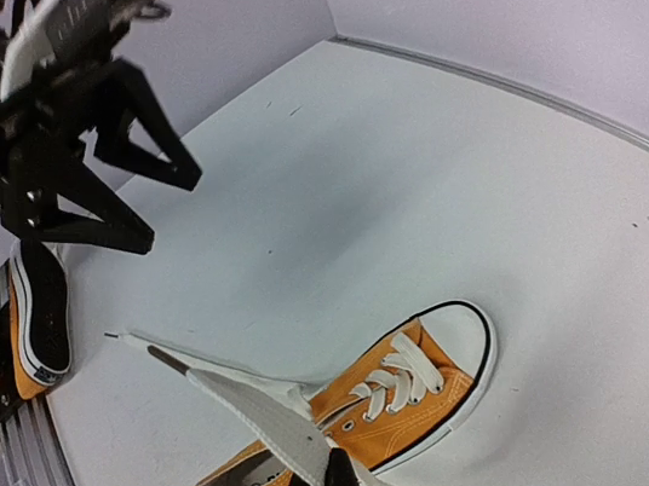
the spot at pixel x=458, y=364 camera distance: 27.3 cm.
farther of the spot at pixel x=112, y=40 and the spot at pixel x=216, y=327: The spot at pixel x=216, y=327.
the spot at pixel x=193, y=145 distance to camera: 63.7 cm.
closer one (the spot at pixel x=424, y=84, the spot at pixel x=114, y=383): The spot at pixel x=114, y=383.
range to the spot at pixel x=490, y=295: 34.0 cm.
